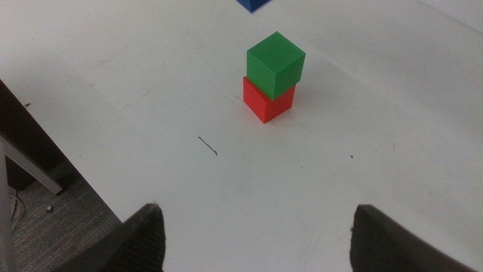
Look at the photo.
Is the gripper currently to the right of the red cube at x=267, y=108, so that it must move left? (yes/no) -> no
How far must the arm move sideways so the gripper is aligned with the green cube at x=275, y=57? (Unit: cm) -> right: 3.2 centimeters
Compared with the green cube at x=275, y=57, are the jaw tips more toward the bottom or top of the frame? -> bottom
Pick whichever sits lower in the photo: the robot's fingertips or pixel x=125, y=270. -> pixel x=125, y=270
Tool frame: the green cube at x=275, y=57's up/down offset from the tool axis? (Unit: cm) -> up: 1.7 centimeters
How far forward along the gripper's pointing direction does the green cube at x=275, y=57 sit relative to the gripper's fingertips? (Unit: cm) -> 30.6 centimeters
